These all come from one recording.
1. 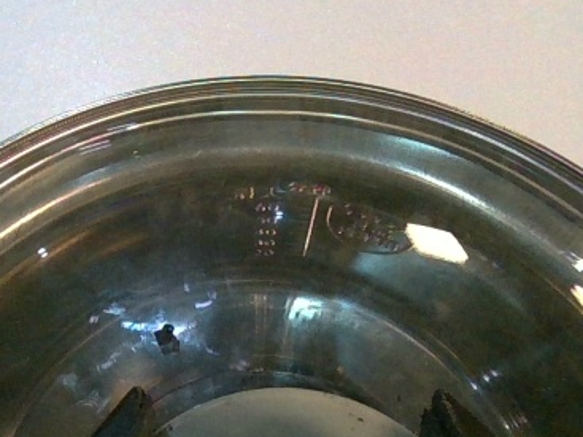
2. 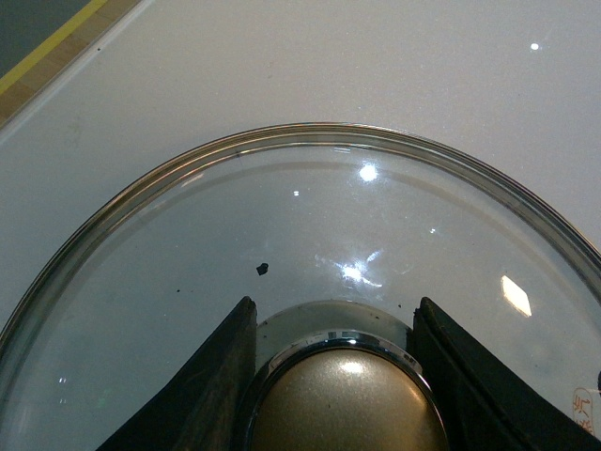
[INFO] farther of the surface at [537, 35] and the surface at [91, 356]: The surface at [537, 35]
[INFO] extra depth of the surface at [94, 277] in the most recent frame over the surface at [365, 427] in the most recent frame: 8.3 cm
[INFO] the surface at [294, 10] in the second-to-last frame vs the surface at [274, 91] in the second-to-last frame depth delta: 19.8 cm
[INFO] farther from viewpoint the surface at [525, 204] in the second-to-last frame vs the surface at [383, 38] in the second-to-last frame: The surface at [383, 38] in the second-to-last frame
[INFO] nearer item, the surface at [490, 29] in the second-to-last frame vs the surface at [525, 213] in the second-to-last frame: The surface at [525, 213] in the second-to-last frame
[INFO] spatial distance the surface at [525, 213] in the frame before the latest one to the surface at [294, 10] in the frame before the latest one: 24.3 cm
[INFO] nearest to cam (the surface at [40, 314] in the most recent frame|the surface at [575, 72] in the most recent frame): The surface at [40, 314] in the most recent frame
